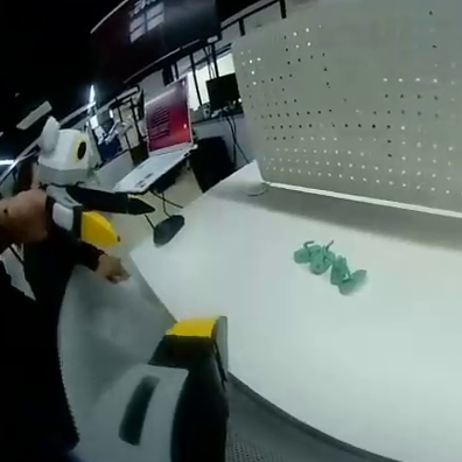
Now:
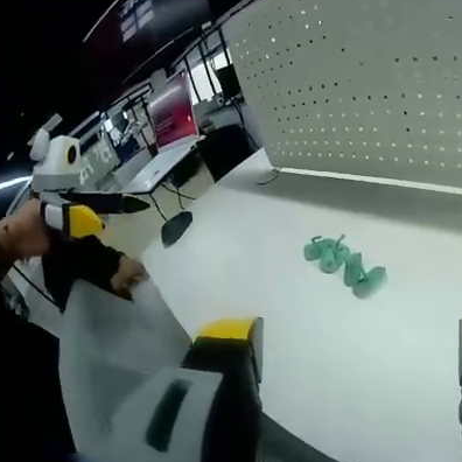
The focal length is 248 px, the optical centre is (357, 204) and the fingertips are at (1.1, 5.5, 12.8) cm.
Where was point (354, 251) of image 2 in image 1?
[339, 256]
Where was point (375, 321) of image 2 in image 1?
[358, 317]
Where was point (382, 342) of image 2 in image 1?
[365, 332]
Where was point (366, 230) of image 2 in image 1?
[351, 239]
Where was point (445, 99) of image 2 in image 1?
[424, 131]
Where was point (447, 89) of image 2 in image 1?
[426, 122]
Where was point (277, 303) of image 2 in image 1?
[266, 300]
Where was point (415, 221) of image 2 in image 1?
[393, 234]
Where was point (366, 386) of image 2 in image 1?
[352, 369]
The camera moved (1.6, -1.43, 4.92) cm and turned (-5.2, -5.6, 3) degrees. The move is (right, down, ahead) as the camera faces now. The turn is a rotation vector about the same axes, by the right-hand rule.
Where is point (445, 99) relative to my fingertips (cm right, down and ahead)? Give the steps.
In image 1: (424, 131)
Lens distortion: too large to triangulate
Depth ≈ 28.4 cm
Right of the camera ≈ 11.3 cm
Down from the camera ≈ -13.5 cm
From the fingertips = (right, down, depth) - fingertips = (11.3, -13.5, 28.4) - (1.1, 5.5, 12.8) = (10.2, -19.0, 15.6) cm
Between the fingers? no
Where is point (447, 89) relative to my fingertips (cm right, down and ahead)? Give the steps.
In image 1: (426, 122)
Lens distortion: too large to triangulate
Depth ≈ 27.3 cm
Right of the camera ≈ 11.3 cm
Down from the camera ≈ -14.6 cm
From the fingertips = (right, down, depth) - fingertips = (11.3, -14.6, 27.3) - (1.1, 5.5, 12.8) = (10.2, -20.1, 14.5) cm
Between the fingers? no
